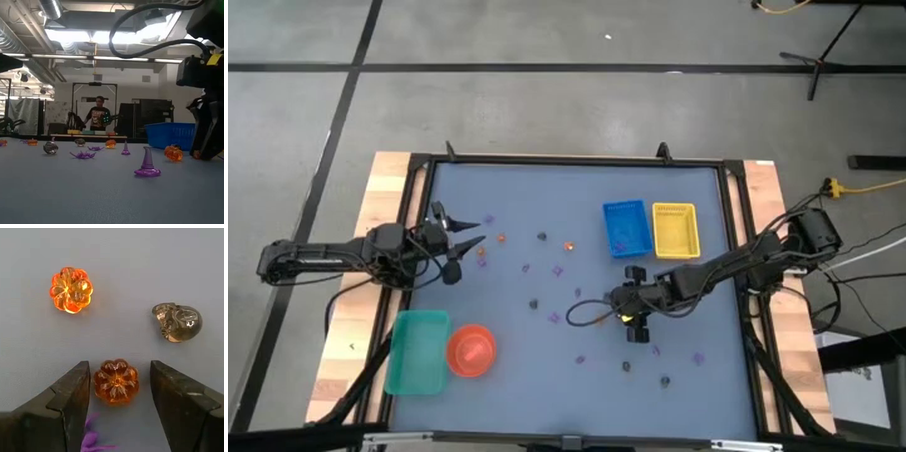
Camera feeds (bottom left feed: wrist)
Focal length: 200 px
The grey skull near (x=177, y=322) sits 9.9cm from the camera.
In reality, the grey skull near (x=177, y=322) is 2.1cm wide.
As the crow flies, the grey skull near (x=177, y=322) to the orange pumpkin near (x=116, y=381) is 4.2cm.
A grasp on the orange pumpkin near (x=116, y=381) requires a jaw opening of about 2.2cm.
The picture puts the orange pumpkin near (x=116, y=381) at a depth of 10.0cm.
